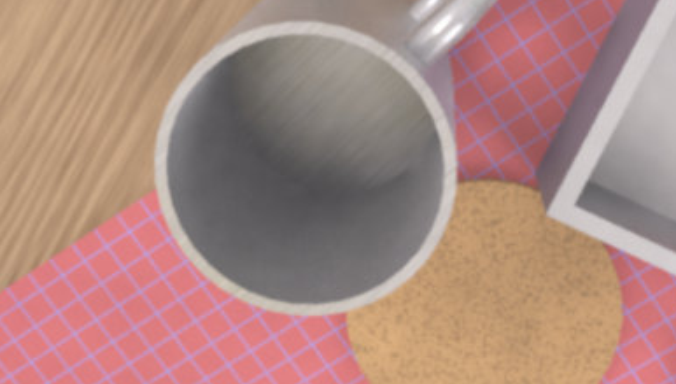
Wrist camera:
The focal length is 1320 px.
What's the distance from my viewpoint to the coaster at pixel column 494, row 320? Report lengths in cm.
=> Roughly 45.1cm.
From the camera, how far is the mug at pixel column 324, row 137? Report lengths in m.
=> Roughly 0.439m from the viewpoint.
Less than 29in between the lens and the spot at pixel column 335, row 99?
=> yes
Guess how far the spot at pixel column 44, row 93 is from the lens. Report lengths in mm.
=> Roughly 447mm.
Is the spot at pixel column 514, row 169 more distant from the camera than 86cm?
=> no
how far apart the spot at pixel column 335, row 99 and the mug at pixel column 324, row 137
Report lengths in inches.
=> It comes to 0.5in.
